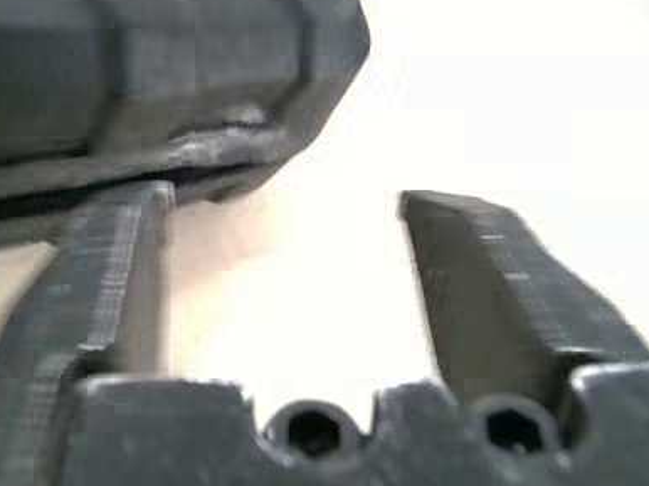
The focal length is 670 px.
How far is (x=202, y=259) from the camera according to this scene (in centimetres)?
16.5

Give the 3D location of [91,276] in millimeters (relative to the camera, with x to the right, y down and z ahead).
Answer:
(-25, 4, 70)

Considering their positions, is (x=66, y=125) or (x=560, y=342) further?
(x=66, y=125)

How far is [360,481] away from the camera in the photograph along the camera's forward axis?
5.4 cm

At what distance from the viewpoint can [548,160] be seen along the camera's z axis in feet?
0.88

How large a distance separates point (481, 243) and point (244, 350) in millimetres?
89

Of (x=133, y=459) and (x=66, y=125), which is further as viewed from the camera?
(x=66, y=125)

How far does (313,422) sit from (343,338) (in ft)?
0.37

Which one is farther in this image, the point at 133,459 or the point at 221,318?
the point at 221,318

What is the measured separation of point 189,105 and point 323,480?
0.272ft

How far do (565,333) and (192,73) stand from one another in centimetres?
7.6

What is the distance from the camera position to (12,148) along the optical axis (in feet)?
0.34

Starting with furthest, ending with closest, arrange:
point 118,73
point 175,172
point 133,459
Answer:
1. point 175,172
2. point 118,73
3. point 133,459

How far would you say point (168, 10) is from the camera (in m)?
0.11

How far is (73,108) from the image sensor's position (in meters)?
0.10

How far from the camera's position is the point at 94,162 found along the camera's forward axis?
0.386 ft

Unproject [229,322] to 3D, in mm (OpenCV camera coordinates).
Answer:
(-23, 19, 162)

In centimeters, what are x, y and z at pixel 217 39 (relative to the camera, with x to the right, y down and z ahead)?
(-1.9, -3.7, 11.8)

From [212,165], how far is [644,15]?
0.34 metres

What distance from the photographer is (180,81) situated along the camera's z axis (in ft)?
0.37

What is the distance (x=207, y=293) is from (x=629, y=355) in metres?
0.11

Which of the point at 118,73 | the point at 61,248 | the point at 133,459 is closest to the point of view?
the point at 133,459

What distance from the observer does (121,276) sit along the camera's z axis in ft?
0.23
